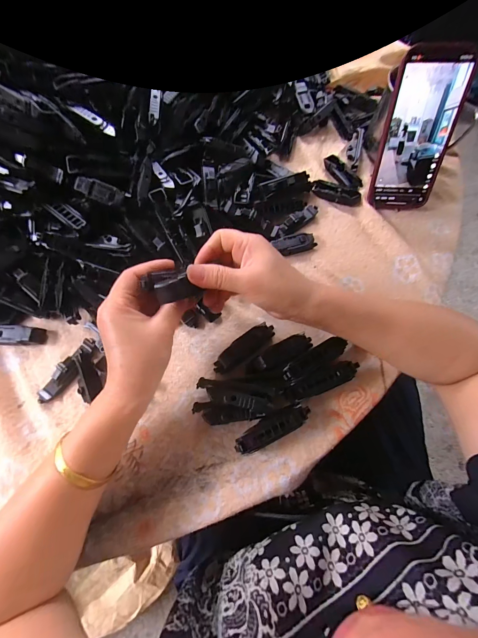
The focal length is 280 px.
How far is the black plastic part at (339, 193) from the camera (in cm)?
38.5
